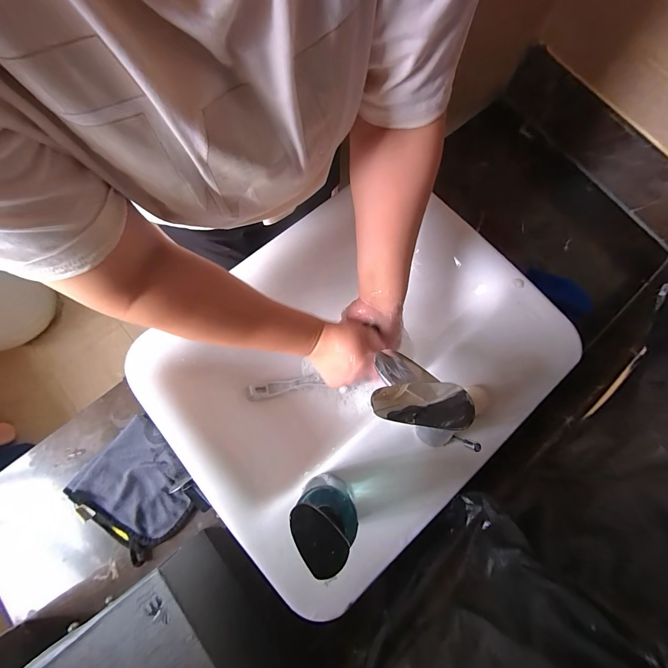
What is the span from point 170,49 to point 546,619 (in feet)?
1.310

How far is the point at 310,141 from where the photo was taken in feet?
0.821

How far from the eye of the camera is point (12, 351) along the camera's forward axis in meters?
1.418

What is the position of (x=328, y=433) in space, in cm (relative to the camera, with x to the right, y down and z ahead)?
(-0.9, 16.3, 51.4)

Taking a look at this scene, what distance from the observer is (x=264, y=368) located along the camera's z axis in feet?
1.766

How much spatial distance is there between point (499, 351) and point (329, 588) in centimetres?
38.4

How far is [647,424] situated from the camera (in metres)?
0.285

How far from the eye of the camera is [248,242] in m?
0.546

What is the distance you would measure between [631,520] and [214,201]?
1.350 feet

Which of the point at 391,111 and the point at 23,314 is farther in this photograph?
the point at 23,314

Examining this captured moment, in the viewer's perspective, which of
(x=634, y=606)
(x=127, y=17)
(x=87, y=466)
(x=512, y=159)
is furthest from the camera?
(x=512, y=159)

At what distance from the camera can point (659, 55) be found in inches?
19.32

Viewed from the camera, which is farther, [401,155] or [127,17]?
[401,155]

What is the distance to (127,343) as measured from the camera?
1311 millimetres

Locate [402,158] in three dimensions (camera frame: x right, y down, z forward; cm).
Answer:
(6.9, -17.6, 31.6)

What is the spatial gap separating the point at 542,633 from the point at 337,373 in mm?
291

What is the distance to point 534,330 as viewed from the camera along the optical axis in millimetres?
471

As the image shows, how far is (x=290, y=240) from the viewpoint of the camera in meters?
0.530

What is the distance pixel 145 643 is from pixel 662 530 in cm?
46.9

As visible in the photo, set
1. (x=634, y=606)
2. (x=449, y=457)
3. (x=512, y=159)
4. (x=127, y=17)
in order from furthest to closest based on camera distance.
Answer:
(x=512, y=159), (x=449, y=457), (x=634, y=606), (x=127, y=17)

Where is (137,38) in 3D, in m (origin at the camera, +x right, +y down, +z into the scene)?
(-0.096, -0.144, 0.154)

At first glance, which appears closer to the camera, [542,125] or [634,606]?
[634,606]

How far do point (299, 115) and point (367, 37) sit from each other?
6.7 cm
